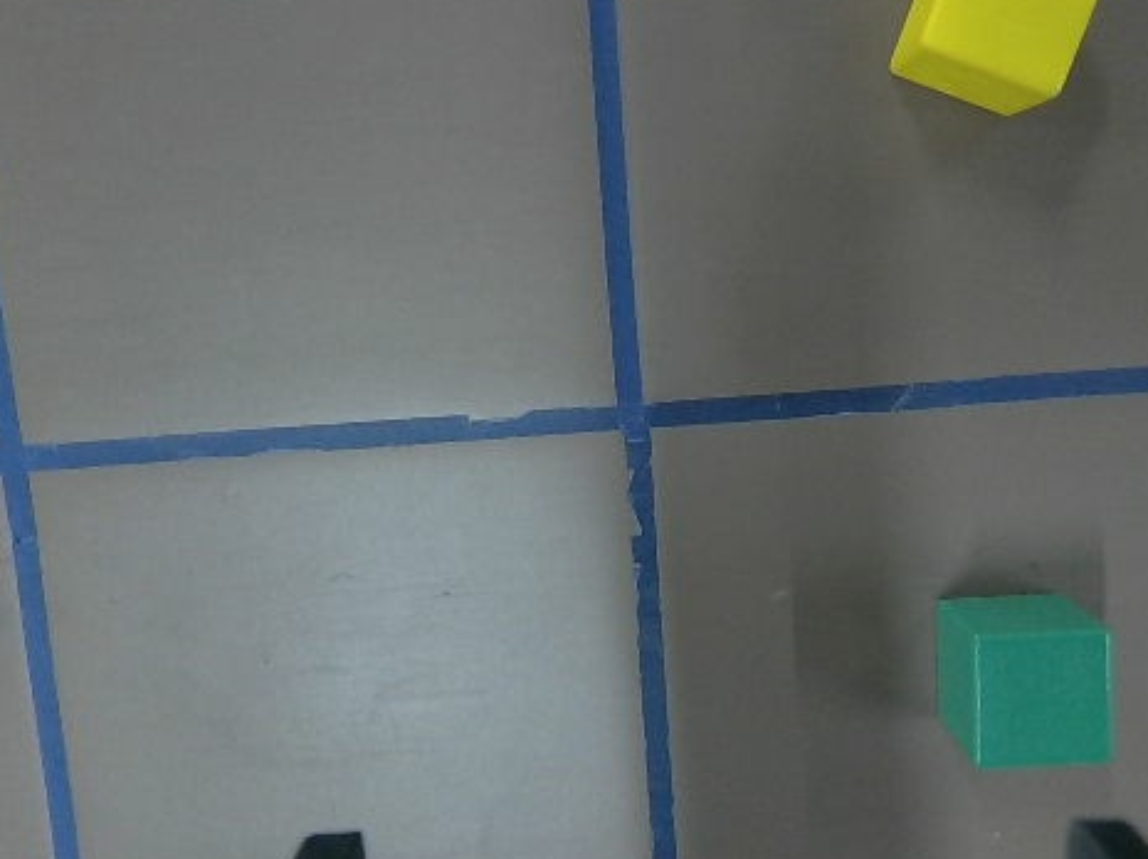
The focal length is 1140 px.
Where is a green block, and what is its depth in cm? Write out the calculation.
Pixel: (1020, 660)
Endpoints: (939, 681), (1112, 681)
Apparent span = 1112 - 939 = 173 px
Physical span ≈ 6.2 cm
Distance from the camera = focal length * physical span / apparent span = 1140 * 6.2 / 173 = 40.9 cm
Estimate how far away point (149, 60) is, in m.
0.420
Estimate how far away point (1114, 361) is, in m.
0.434
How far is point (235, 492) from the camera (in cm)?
44.1
